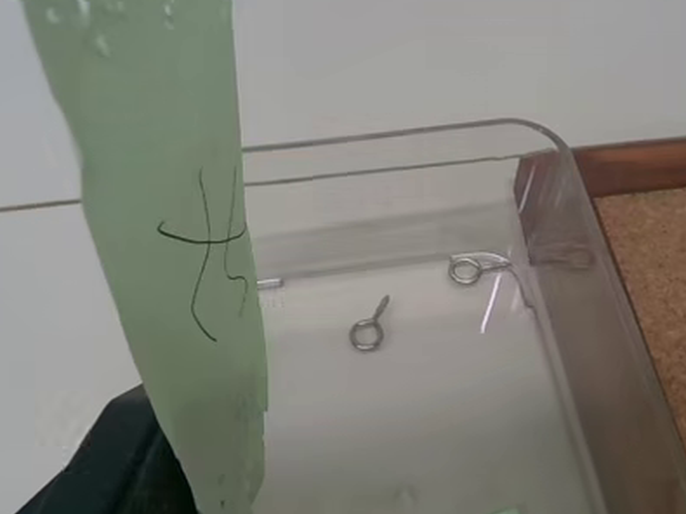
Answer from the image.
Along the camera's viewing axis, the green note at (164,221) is 2.8 inches out.
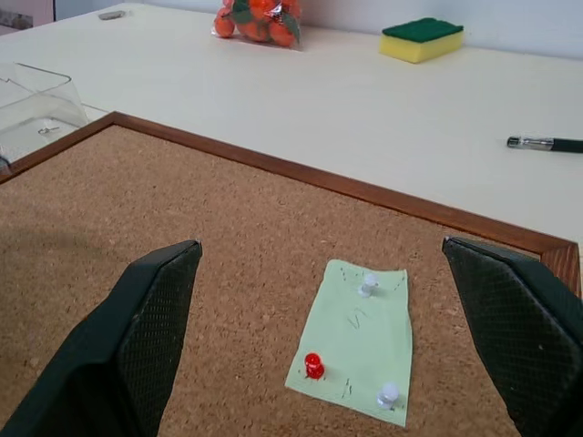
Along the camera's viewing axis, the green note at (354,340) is 6.4 inches out.
